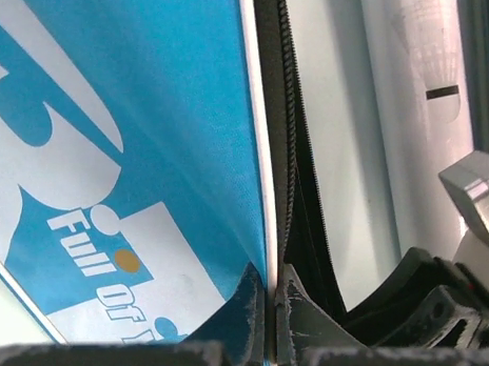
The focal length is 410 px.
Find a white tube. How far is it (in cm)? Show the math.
Position in the image: (409, 8)
Edge pixels: (380, 117), (468, 105)
Size in pixels = √((468 − 380)² + (117 − 105)²) = 89 px
Physical size ≈ 6.2 cm
Depth = focal length × physical size ÷ size in pixels = 410 × 6.2 ÷ 89 = 28.6 cm
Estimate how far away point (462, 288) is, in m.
0.194
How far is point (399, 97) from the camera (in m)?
0.299
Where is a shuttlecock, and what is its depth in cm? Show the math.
Position in the image: (428, 29)
Edge pixels: (418, 1), (460, 105)
Size in pixels = √((460 − 418)² + (105 − 1)²) = 112 px
Physical size ≈ 7.6 cm
Depth = focal length × physical size ÷ size in pixels = 410 × 7.6 ÷ 112 = 27.8 cm
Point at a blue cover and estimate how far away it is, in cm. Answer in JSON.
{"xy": [51, 126], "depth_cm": 16.1}
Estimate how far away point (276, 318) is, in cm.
9.7
